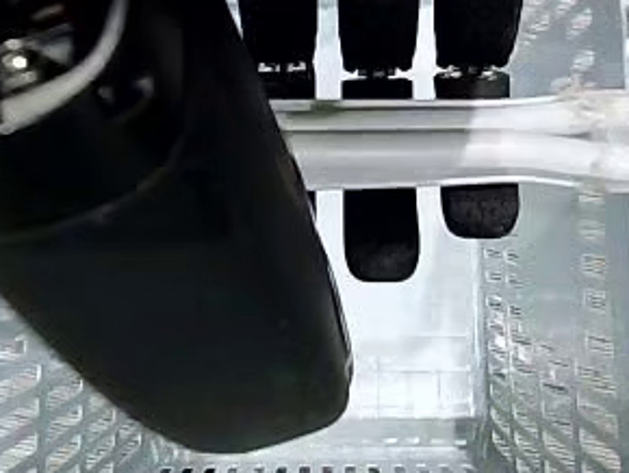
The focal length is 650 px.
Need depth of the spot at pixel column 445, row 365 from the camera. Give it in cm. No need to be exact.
43 cm
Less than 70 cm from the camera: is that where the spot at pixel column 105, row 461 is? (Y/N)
Y
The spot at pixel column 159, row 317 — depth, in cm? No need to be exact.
7 cm
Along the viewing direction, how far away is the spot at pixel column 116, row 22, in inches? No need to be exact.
2 in
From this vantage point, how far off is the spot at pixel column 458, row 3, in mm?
111 mm
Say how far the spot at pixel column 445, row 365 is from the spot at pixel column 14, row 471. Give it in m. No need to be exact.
0.26 m
